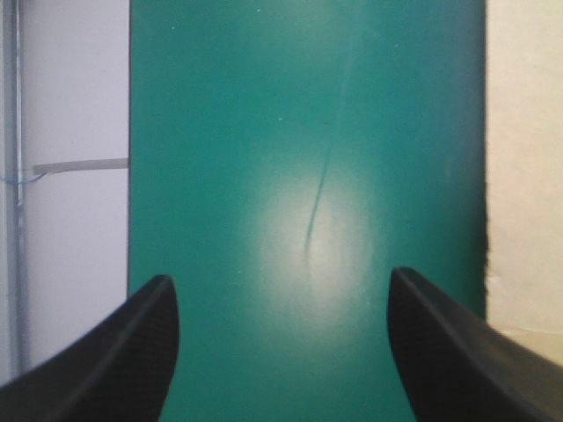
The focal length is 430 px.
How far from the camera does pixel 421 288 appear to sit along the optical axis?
102 mm

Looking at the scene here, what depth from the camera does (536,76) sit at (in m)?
0.207

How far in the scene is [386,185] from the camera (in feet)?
0.864

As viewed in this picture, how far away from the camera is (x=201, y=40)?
332 mm

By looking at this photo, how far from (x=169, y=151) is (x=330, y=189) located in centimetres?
13.7

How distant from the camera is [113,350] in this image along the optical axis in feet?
0.263

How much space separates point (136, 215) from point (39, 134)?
15.4cm

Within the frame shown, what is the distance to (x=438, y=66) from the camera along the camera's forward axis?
0.251m

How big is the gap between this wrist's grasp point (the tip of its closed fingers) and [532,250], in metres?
0.143

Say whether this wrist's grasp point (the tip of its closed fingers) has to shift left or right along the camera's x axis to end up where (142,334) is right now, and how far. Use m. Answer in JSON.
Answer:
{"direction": "left", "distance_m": 0.030}

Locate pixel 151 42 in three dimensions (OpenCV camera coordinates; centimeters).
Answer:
(-10.2, -11.9, 35.4)

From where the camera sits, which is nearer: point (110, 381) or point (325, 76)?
point (110, 381)

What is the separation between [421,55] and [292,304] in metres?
0.178

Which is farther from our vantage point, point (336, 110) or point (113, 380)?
point (336, 110)

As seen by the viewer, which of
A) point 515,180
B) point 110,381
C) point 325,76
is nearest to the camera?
point 110,381

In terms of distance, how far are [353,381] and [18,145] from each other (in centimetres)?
37.4

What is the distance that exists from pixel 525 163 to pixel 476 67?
0.066 metres

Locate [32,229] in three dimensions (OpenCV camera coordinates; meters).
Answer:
(-0.236, 0.039, 0.422)

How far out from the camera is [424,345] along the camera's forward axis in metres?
0.094

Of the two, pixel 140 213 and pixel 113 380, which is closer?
pixel 113 380

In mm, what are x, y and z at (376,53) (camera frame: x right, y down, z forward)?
(61, -84, 268)

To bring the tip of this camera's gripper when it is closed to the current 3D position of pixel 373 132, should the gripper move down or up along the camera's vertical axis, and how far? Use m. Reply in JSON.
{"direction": "up", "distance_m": 0.067}

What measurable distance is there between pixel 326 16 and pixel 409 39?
5.7cm

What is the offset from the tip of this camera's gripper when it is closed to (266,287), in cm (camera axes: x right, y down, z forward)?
(-1.0, 3.7, 18.4)

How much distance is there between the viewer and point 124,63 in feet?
1.238

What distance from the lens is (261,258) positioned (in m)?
0.306

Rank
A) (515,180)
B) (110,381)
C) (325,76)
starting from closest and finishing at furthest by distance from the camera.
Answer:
(110,381), (515,180), (325,76)
